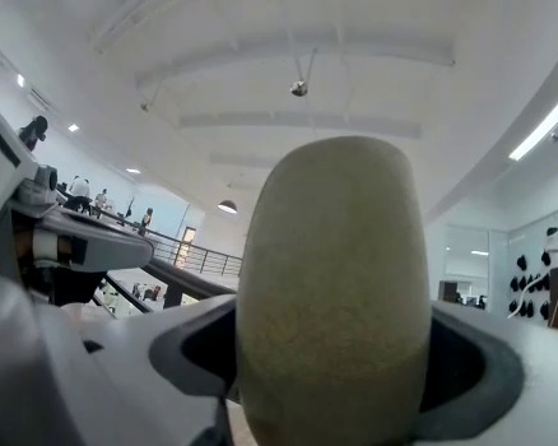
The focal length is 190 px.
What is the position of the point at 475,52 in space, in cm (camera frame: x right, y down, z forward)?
(156.7, -147.7, 67.9)

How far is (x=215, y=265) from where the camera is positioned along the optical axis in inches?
244.52

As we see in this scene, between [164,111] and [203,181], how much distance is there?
82.14 inches

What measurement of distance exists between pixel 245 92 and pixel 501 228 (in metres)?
4.846

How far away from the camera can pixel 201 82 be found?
274.8 centimetres

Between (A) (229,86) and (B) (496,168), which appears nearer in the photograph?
(B) (496,168)

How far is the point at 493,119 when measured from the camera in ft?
2.172

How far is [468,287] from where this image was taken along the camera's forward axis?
82.61 inches

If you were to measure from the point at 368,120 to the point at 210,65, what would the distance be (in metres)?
2.531

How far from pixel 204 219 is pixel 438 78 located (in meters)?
6.024

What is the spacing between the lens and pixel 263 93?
8.882 ft

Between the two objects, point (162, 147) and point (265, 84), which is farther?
point (162, 147)

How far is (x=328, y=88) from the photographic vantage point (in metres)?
2.244

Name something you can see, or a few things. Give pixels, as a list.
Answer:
- case [334, 298]

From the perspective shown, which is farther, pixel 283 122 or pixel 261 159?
pixel 261 159

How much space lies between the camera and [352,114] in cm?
252.4

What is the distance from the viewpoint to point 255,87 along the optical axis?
8.595 feet

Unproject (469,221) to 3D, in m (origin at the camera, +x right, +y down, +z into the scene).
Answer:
(2.991, 0.039, 2.088)
